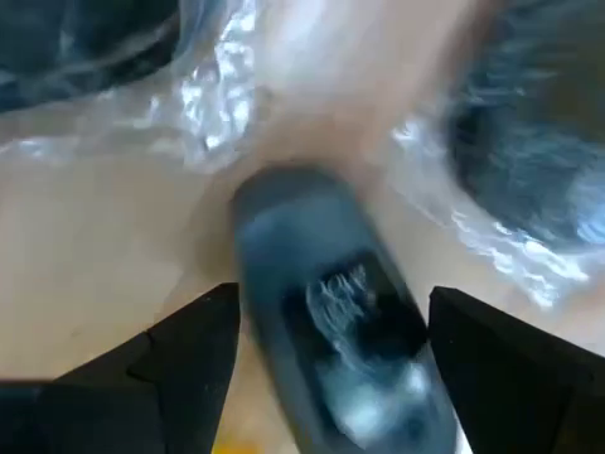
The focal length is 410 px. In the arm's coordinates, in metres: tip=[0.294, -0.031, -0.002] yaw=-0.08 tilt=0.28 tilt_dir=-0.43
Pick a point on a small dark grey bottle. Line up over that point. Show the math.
Small dark grey bottle: at (325, 329)
Spot straight below the gripper: (334, 298)
Gap right in the image ≈ -0.007 m
Gap up in the image ≈ 0.002 m
Image right, in the arm's axes = (cos(yaw), sin(yaw)) = (cos(-0.08), sin(-0.08)) = (0.997, -0.080)
Image up, in the arm's axes = (-sin(yaw), cos(yaw)) = (0.080, 0.997)
Move = gap right × image right + gap up × image up = -0.007 × (0.997, -0.080) + 0.002 × (0.080, 0.997) = (-0.007, 0.003) m
New position = tip + move = (0.294, -0.031) + (-0.007, 0.003) = (0.287, -0.028) m
Distance to move = √((-0.007)² + 0.003²) = 0.008 m
Lined up to begin with (within 0.02 m)? 0.008 < 0.02, so yes
